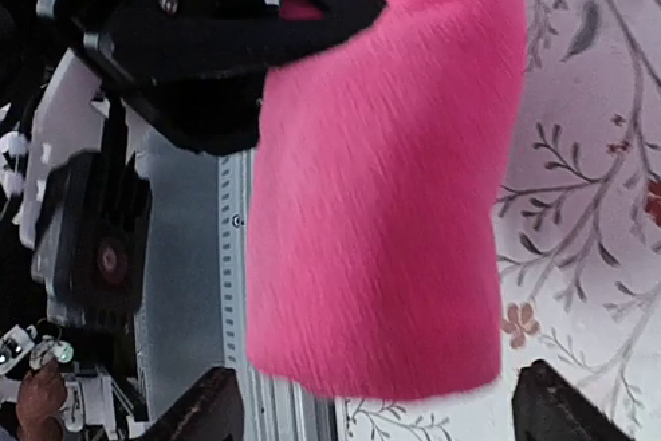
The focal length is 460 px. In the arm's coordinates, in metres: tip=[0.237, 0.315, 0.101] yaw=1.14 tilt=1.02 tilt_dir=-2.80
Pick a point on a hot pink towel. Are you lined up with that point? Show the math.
Hot pink towel: pixel (374, 298)
Where the gripper would land if it went straight down: (378, 389)
Offset right in the picture ≈ 0.006 m
Offset up in the picture ≈ 0.023 m
Picture right, in the arm's axes = (cos(yaw), sin(yaw)) = (cos(1.14), sin(1.14)) = (0.418, 0.909)
Picture up, in the arm's axes = (-sin(yaw), cos(yaw)) = (-0.909, 0.418)
Move = offset right × picture right + offset up × picture up = 0.006 × (0.418, 0.909) + 0.023 × (-0.909, 0.418) = (-0.018, 0.015) m
Target = tip + move = (0.237, 0.315) + (-0.018, 0.015) = (0.219, 0.330) m
Distance to move = √((-0.018)² + 0.015²) = 0.023 m
Lined up (within 0.02 m)? 0.023 ≥ 0.02, so no
